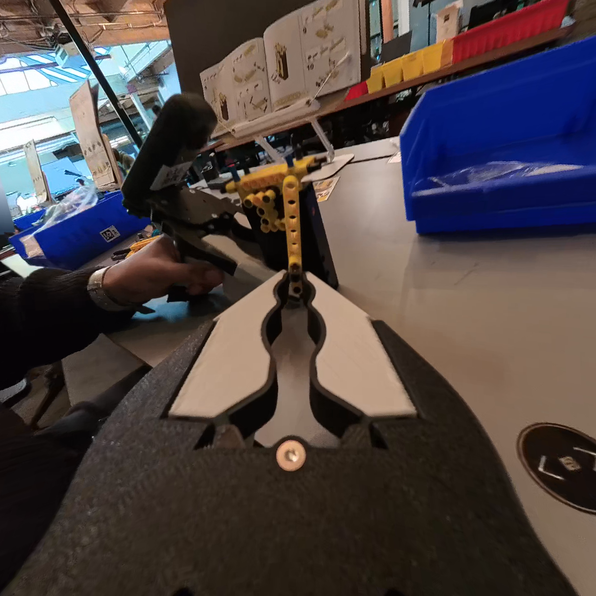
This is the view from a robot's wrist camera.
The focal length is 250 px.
pixel 467,153 camera depth:
16 inches.
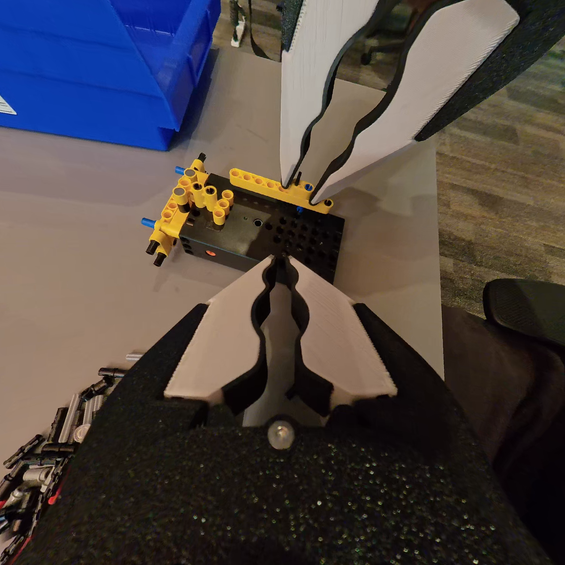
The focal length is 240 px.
pixel 16,295 camera depth:
6 inches.
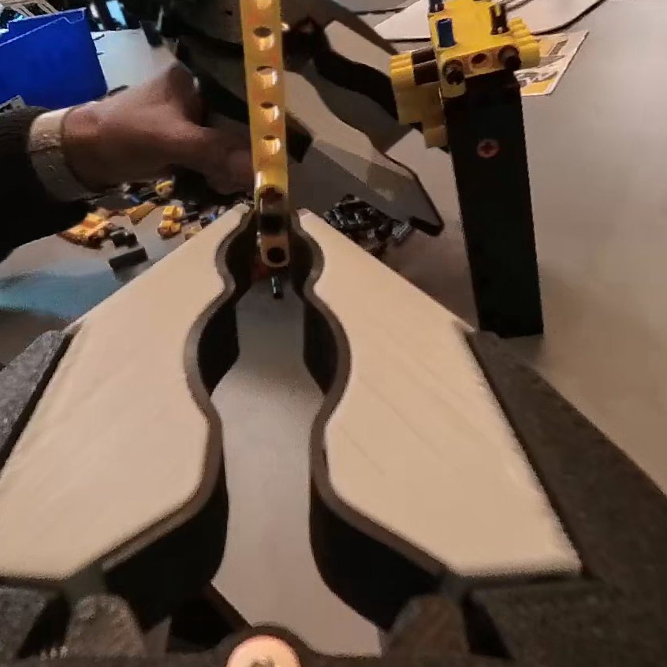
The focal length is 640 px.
pixel 83,292 camera depth:
15 inches.
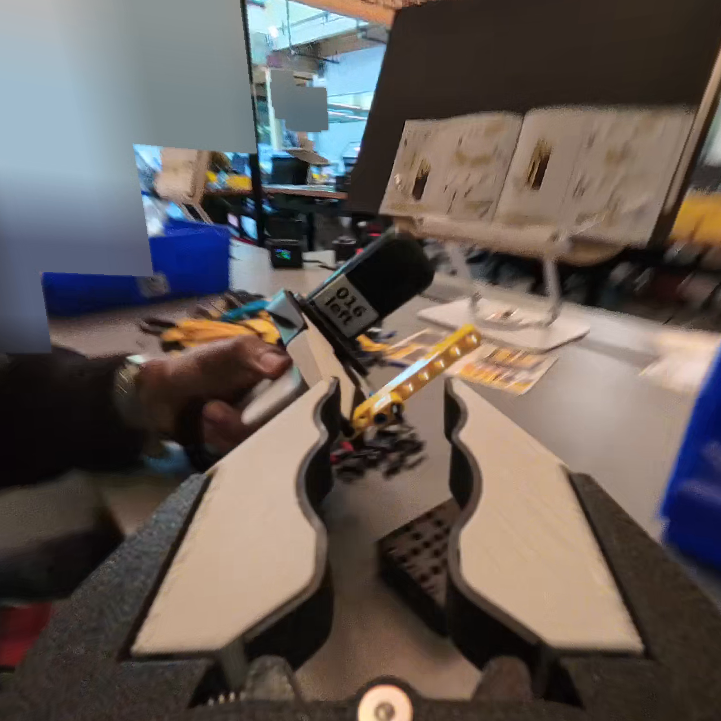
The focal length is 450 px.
pixel 474,298 camera depth:
30 inches.
